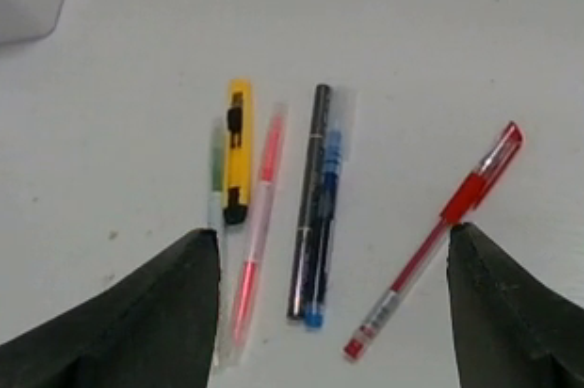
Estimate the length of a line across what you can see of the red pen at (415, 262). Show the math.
True size ≈ 14.8 cm
Edges: (345, 353), (519, 131)
Size in the image = √((519 − 345)² + (353 − 131)²) = 282 px
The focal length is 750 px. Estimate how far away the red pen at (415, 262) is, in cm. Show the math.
Depth = focal length × true size / size in the image = 750 × 14.8 / 282 = 39.4 cm
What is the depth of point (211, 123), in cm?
46.6
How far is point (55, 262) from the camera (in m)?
0.449
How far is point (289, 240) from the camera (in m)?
0.413
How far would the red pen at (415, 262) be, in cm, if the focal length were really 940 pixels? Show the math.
Depth = focal length × true size / size in the image = 940 × 14.8 / 282 = 49.3 cm
